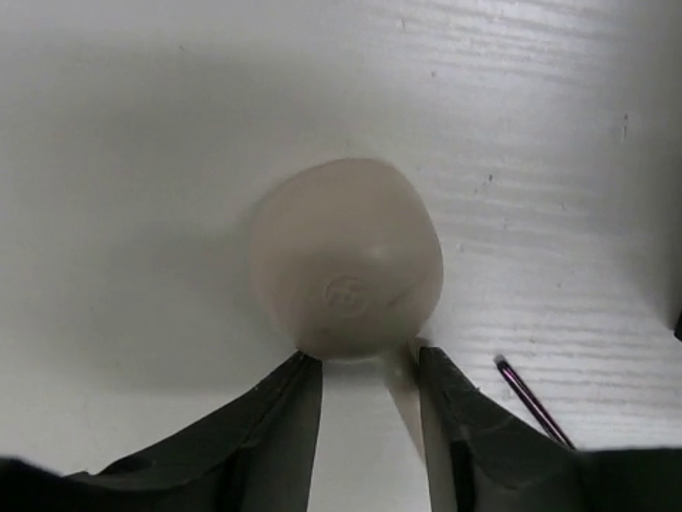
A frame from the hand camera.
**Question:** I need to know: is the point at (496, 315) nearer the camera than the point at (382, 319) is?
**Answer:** No.

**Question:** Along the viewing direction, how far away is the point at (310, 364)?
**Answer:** 0.133 m.

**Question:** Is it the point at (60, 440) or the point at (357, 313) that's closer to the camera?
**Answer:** The point at (357, 313).

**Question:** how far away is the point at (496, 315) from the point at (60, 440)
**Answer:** 0.127 m.

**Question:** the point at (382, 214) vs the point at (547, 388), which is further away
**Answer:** The point at (547, 388).

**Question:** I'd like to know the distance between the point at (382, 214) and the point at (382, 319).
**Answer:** 0.023 m.

